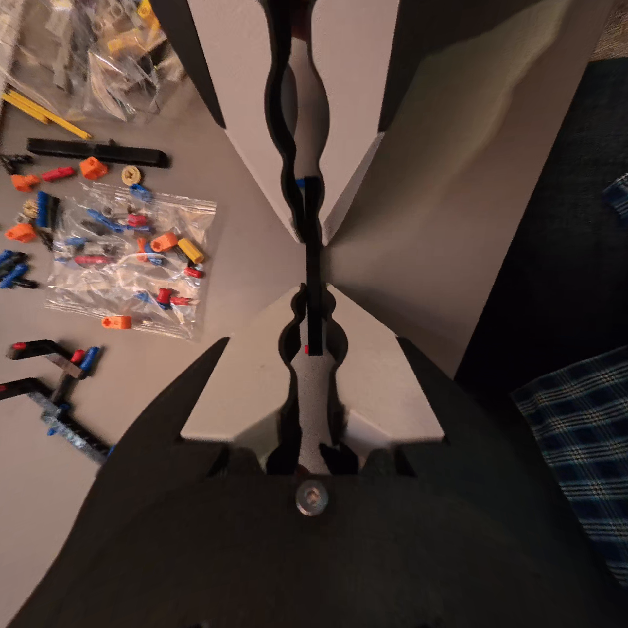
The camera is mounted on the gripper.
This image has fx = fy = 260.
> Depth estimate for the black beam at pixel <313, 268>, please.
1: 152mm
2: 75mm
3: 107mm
1: 152mm
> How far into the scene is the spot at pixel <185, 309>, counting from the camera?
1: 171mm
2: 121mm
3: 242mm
1: 171mm
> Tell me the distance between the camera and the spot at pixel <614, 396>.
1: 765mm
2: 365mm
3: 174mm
3: 174mm
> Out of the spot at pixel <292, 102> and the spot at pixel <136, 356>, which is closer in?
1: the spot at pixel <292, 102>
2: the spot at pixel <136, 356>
1: the spot at pixel <292, 102>
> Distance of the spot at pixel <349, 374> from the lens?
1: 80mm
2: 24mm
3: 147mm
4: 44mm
1: 80mm
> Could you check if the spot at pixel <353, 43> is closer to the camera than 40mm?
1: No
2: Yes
1: No
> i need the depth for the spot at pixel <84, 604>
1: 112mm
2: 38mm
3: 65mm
2: 38mm
